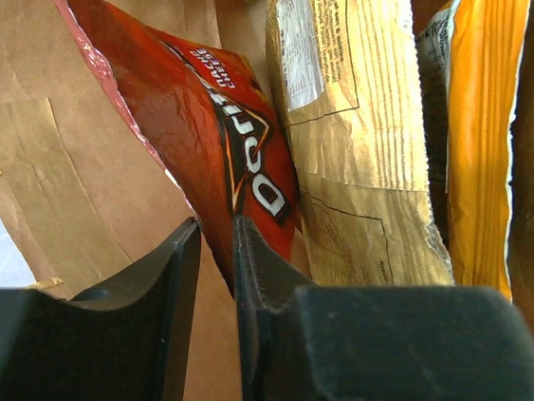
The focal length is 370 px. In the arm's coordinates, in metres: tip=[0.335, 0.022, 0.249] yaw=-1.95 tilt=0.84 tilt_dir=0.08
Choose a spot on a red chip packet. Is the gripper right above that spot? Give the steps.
Red chip packet: pixel (212, 124)
Where the gripper would land: (215, 224)
Error right in the picture ~ -0.013 m
Error up in the picture ~ 0.039 m
Picture right, in the arm's axes = (cos(yaw), sin(yaw)) = (cos(-1.95), sin(-1.95)) = (-0.370, -0.929)
Picture up, in the arm's axes = (-sin(yaw), cos(yaw)) = (0.929, -0.370)
Move = error right * picture right + error up * picture up = -0.013 * (-0.370, -0.929) + 0.039 * (0.929, -0.370) = (0.041, -0.002) m
Target = tip + move = (0.335, 0.022) + (0.041, -0.002) = (0.376, 0.020) m
Distance to move = sqrt(0.041**2 + (-0.002)**2) = 0.041 m
Lined up (within 0.02 m)? 0.041 >= 0.02, so no
